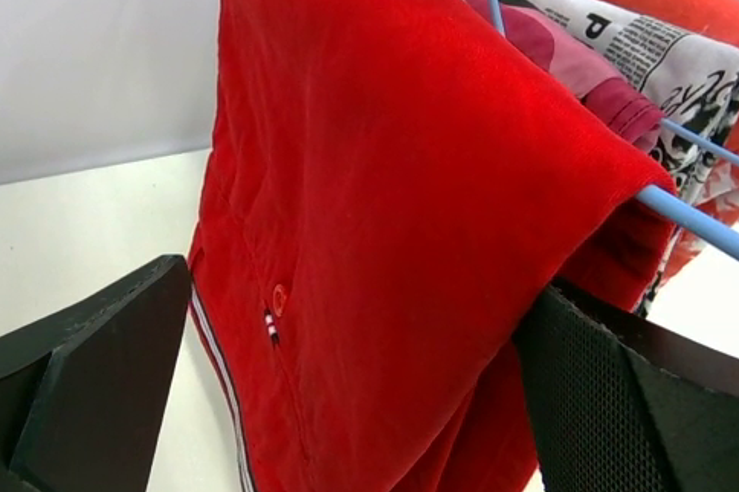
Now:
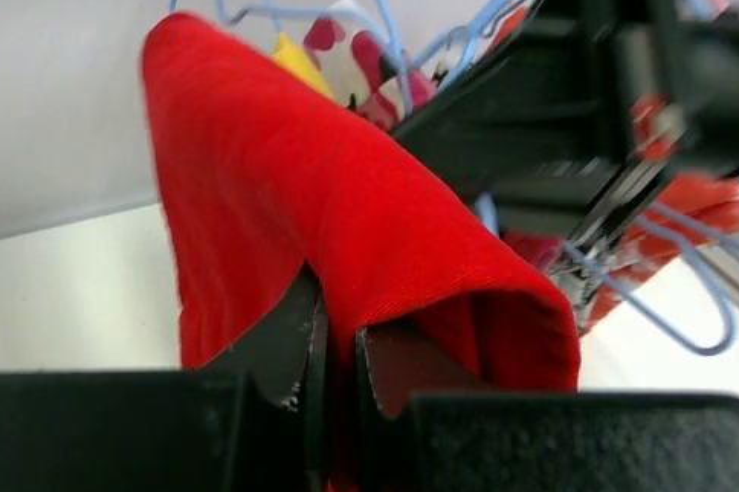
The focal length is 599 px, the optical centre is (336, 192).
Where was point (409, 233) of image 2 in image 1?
moved
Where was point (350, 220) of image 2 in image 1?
moved
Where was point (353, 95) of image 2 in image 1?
out of view
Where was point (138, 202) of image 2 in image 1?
[144, 154]
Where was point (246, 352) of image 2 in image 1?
on the gripper
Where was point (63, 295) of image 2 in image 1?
[56, 244]
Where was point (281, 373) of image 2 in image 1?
on the gripper
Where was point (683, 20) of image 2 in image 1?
moved
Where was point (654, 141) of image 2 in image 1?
out of view
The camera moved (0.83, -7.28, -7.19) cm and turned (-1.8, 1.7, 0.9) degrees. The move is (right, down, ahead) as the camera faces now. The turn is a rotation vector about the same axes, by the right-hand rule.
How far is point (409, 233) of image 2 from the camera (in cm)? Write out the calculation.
Same point in image 1: it moved, so can't triangulate
Estimated depth ~ 11.4 cm
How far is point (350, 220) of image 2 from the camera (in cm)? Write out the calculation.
Same point in image 1: it moved, so can't triangulate
Estimated depth ~ 12.1 cm
